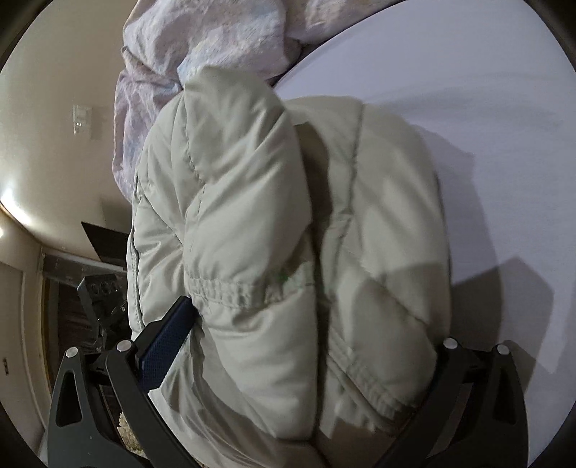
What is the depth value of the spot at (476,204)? 8.1 cm
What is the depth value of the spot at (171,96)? 34.4 cm
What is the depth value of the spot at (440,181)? 9.9 cm
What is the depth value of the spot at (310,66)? 22.6 cm
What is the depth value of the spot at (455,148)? 9.2 cm
